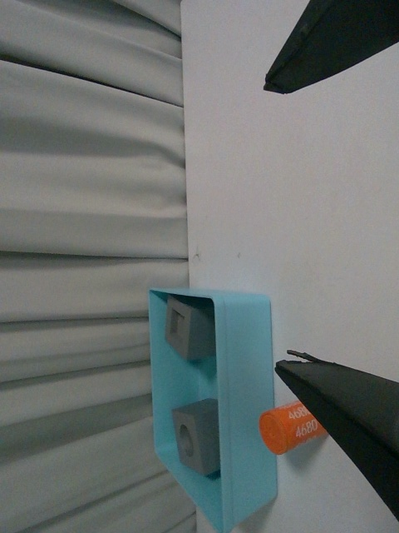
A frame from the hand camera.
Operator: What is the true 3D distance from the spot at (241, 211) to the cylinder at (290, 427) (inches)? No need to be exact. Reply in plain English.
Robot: I get 13 in.
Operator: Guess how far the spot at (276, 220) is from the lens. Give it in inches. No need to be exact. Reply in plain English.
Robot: About 19 in from the camera.
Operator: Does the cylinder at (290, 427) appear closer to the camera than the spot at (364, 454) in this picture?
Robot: no
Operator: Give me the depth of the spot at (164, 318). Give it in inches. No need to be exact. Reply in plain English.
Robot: It's roughly 25 in from the lens.
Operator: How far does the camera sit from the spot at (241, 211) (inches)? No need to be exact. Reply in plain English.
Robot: I'd say 21 in.
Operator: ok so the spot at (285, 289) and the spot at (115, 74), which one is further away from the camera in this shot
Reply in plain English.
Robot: The spot at (115, 74) sits farther back.
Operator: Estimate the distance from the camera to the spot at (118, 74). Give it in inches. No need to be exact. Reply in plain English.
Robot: About 24 in from the camera.
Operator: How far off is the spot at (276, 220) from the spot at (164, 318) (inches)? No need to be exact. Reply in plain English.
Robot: 11 in or so.
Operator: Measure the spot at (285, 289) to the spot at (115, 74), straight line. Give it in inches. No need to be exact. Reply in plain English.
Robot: approx 19 in
